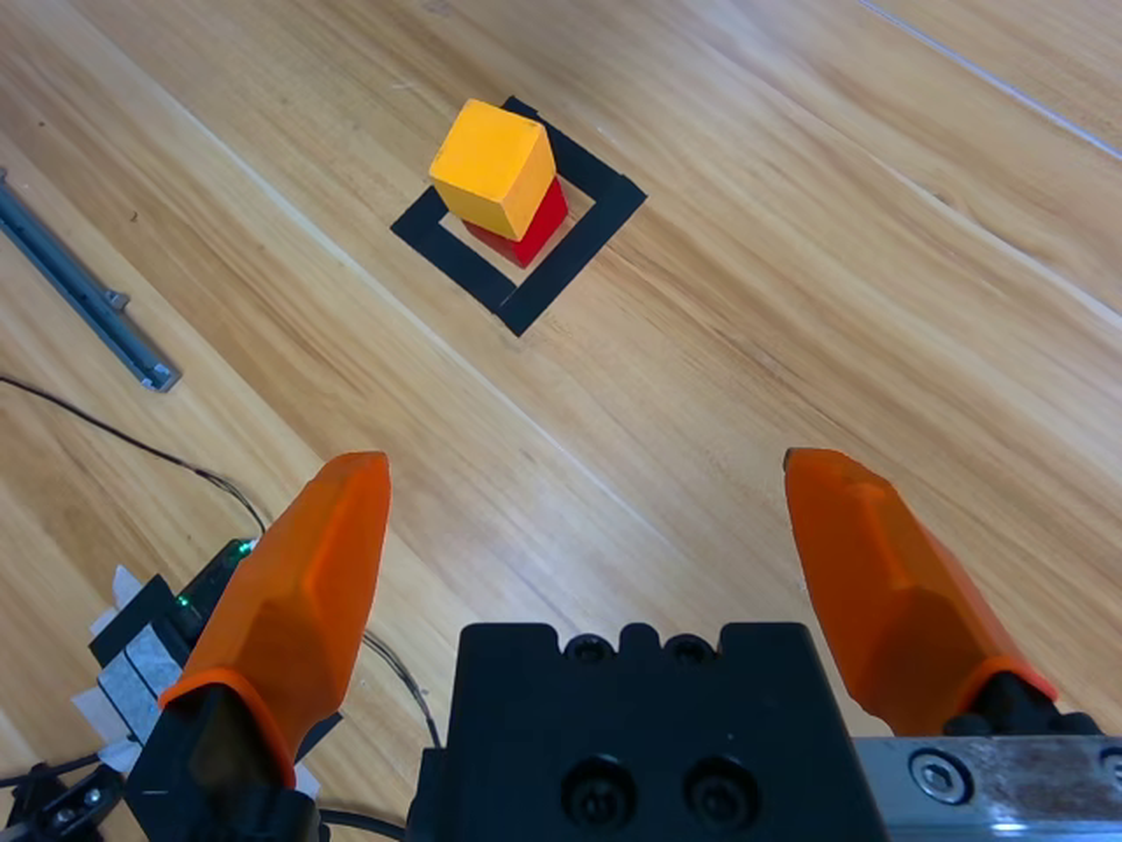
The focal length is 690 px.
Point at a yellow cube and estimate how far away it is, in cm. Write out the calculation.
Location: (493, 162)
Edge pixels: (467, 221), (520, 116)
Apparent size = √((520 - 467)² + (221 - 116)²) = 118 px
Actual size ≈ 5.4 cm
Depth = focal length × actual size / apparent size = 690 × 5.4 / 118 = 31.6 cm
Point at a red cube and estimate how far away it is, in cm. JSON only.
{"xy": [535, 232], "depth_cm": 34.9}
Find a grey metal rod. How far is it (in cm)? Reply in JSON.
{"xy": [79, 283], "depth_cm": 39.8}
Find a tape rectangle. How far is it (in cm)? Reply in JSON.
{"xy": [570, 251], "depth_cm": 36.7}
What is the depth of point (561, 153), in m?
0.377
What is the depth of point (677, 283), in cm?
35.5
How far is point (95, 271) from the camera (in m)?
0.414
